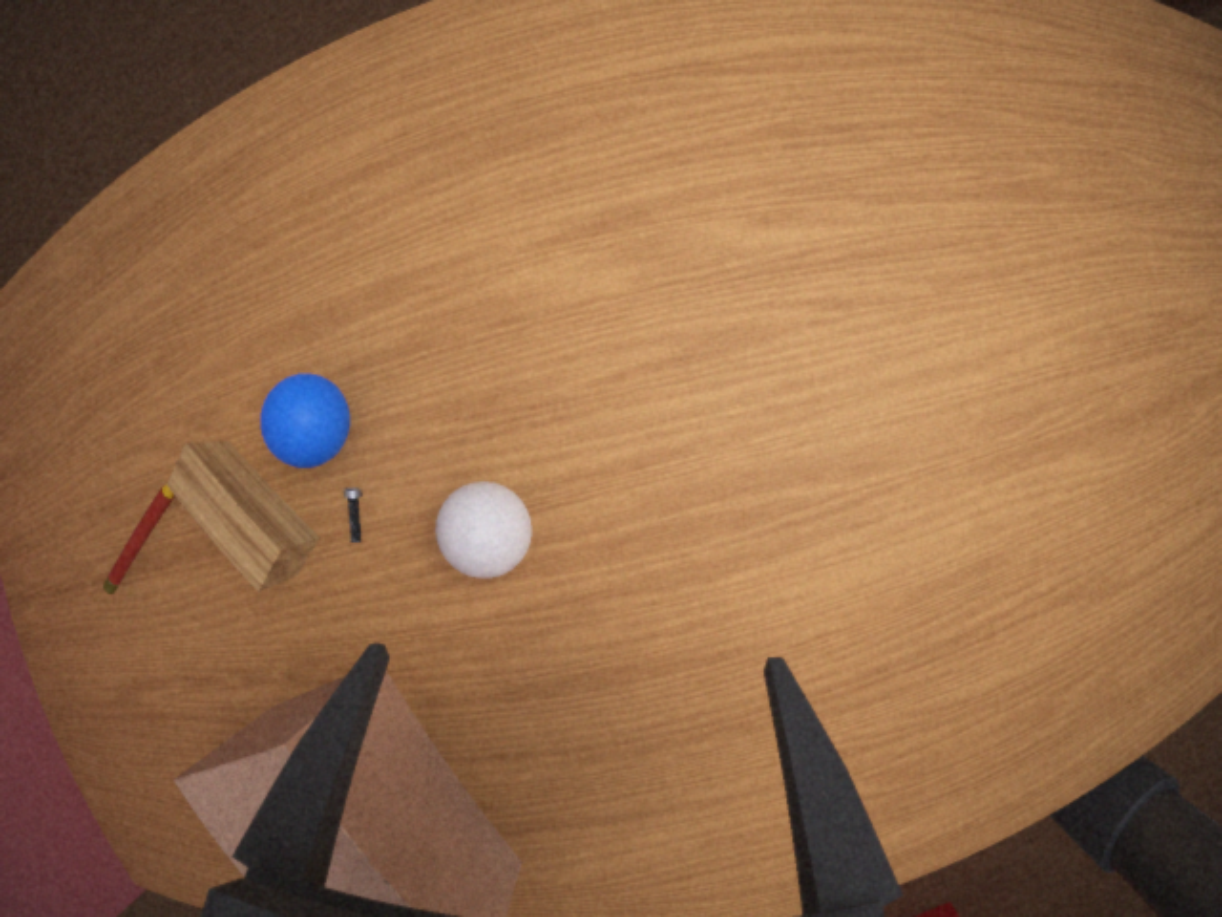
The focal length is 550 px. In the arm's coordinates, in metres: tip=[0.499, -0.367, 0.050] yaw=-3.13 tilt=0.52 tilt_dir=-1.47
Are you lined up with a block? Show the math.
Block: at (241, 512)
Going straight down, the gripper lands at: (601, 570)
Offset right in the picture: about -0.163 m
Offset up in the picture: about 0.022 m
Picture right, in the arm's axes = (cos(yaw), sin(yaw)) = (cos(-3.13), sin(-3.13)) = (-1.000, -0.012)
Picture up, in the arm's axes = (-sin(yaw), cos(yaw)) = (0.012, -1.000)
Move = offset right * picture right + offset up * picture up = -0.163 * (-1.000, -0.012) + 0.022 * (0.012, -1.000) = (0.163, -0.020) m
Goal = tip + move = (0.499, -0.367) + (0.163, -0.020) = (0.662, -0.387) m
Length of the move = sqrt(0.163^2 + (-0.020)^2) = 0.164 m
Lined up (within 0.02 m)? 0.164 >= 0.02, so no
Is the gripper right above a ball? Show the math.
Ball: at (484, 530)
Going straight down, the gripper lands at: (601, 570)
Offset right in the picture: about -0.042 m
Offset up in the picture: about 0.022 m
Picture right, in the arm's axes = (cos(yaw), sin(yaw)) = (cos(-3.13), sin(-3.13)) = (-1.000, -0.012)
Picture up, in the arm's axes = (-sin(yaw), cos(yaw)) = (0.012, -1.000)
Move = offset right * picture right + offset up * picture up = -0.042 * (-1.000, -0.012) + 0.022 * (0.012, -1.000) = (0.042, -0.021) m
Goal = tip + move = (0.499, -0.367) + (0.042, -0.021) = (0.541, -0.388) m
Length of the move = sqrt(0.042^2 + (-0.021)^2) = 0.047 m
Lined up (within 0.02 m)? 0.047 >= 0.02, so no
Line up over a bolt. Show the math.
Bolt: at (354, 512)
Going straight down, the gripper lands at: (601, 570)
Offset right in the picture: about -0.117 m
Offset up in the picture: about 0.020 m
Picture right, in the arm's axes = (cos(yaw), sin(yaw)) = (cos(-3.13), sin(-3.13)) = (-1.000, -0.012)
Picture up, in the arm's axes = (-sin(yaw), cos(yaw)) = (0.012, -1.000)
Move = offset right * picture right + offset up * picture up = -0.117 * (-1.000, -0.012) + 0.020 * (0.012, -1.000) = (0.117, -0.019) m
Goal = tip + move = (0.499, -0.367) + (0.117, -0.019) = (0.616, -0.386) m
Length of the move = sqrt(0.117^2 + (-0.019)^2) = 0.119 m
Already lined up (within 0.02 m)? 0.119 >= 0.02, so no
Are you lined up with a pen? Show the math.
Pen: at (138, 537)
Going straight down, the gripper lands at: (601, 570)
Offset right in the picture: about -0.282 m
Offset up in the picture: about -0.006 m, after correcting for the viewing angle (in raw pixels, the point is above the landing spot)
Picture right, in the arm's axes = (cos(yaw), sin(yaw)) = (cos(-3.13), sin(-3.13)) = (-1.000, -0.012)
Picture up, in the arm's axes = (-sin(yaw), cos(yaw)) = (0.012, -1.000)
Move = offset right * picture right + offset up * picture up = -0.282 * (-1.000, -0.012) + (-0.006) * (0.012, -1.000) = (0.282, 0.009) m
Goal = tip + move = (0.499, -0.367) + (0.282, 0.009) = (0.781, -0.358) m
Length of the move = sqrt(0.282^2 + 0.009^2) = 0.282 m
Lined up (within 0.02 m)? 0.282 >= 0.02, so no
